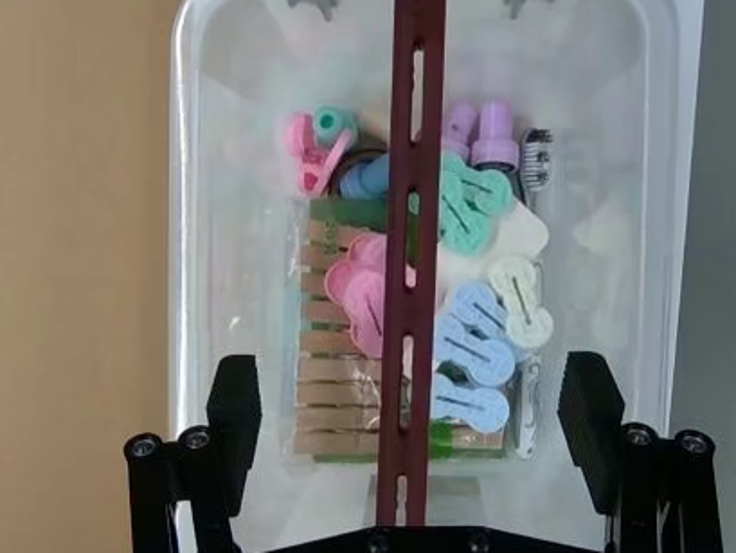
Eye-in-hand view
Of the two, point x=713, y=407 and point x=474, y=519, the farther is point x=713, y=407.
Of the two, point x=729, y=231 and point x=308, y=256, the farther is point x=729, y=231.
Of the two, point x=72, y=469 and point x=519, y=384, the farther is point x=72, y=469.
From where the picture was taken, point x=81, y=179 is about 48.5 centimeters away.
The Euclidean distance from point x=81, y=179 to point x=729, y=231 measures 78.8 centimeters.
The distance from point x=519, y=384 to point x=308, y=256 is 14.1 centimeters.
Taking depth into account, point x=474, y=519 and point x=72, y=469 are 28.8 centimeters apart.
